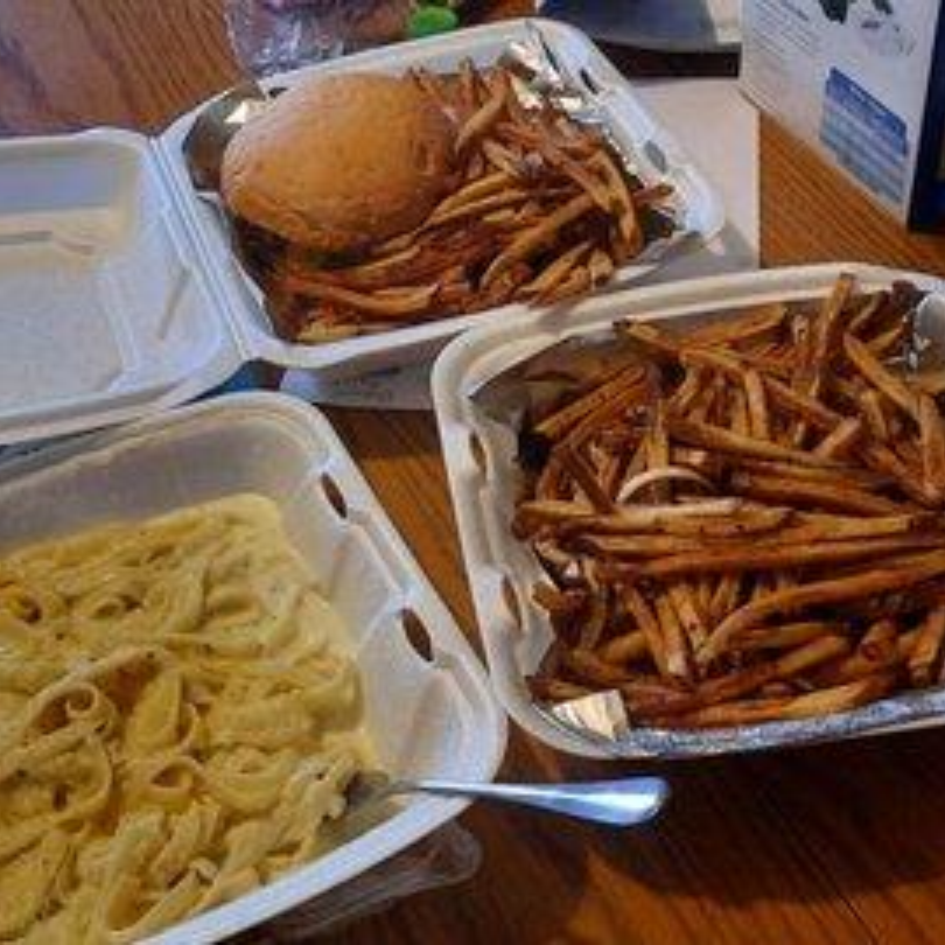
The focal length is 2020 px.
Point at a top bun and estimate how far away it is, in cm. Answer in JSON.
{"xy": [341, 162], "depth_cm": 84.4}
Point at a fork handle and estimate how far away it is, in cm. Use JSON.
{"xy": [565, 796], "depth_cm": 61.5}
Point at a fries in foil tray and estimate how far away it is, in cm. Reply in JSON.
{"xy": [782, 530], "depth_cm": 68.7}
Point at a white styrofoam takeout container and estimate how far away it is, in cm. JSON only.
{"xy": [22, 285], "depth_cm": 90.1}
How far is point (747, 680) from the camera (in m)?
0.65
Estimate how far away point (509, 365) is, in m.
0.76
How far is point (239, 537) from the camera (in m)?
0.76
